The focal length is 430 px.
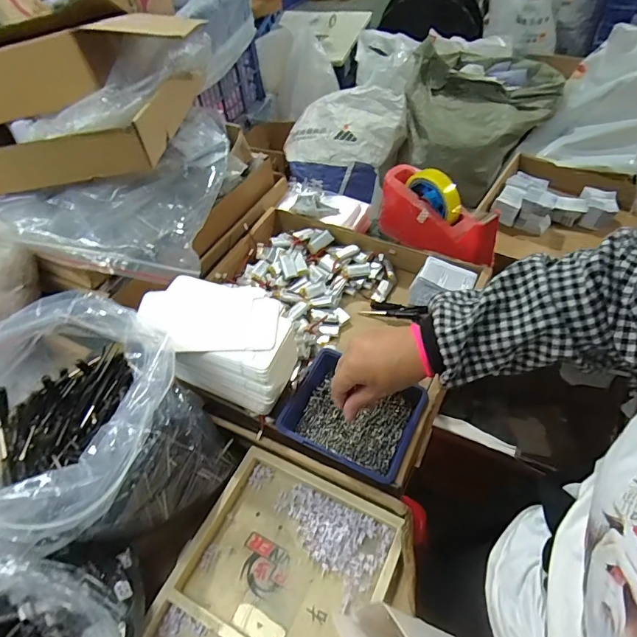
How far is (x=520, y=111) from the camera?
1.32 metres

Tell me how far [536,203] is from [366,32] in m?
1.25

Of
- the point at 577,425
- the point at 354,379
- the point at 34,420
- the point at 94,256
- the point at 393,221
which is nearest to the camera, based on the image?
the point at 354,379

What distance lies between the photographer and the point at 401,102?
1.36 m

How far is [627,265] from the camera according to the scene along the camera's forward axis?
1.067 feet

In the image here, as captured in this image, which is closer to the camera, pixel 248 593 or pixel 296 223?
pixel 248 593

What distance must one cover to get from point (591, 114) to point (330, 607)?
1477 millimetres

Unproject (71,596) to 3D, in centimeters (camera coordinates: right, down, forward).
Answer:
(-20.8, 23.4, 36.2)

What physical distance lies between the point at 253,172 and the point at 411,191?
285 millimetres

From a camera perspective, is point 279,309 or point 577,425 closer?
point 279,309

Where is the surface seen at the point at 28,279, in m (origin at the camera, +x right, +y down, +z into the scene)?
(-0.381, -0.052, 0.568)

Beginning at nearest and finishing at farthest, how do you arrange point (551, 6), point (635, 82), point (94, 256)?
point (94, 256)
point (635, 82)
point (551, 6)

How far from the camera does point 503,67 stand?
145.6 cm

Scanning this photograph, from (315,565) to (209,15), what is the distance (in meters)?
1.61

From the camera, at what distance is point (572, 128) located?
1.32 metres

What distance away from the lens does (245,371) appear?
18.50 inches

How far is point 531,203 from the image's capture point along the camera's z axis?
897mm

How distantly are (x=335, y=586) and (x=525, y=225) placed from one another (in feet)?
2.66

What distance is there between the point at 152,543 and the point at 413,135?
1.38 metres

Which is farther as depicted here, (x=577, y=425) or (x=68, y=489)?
(x=577, y=425)

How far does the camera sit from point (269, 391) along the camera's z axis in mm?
473

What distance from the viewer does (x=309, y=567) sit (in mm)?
441

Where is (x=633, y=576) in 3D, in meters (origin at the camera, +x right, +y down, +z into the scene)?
(0.145, 0.118, 0.197)
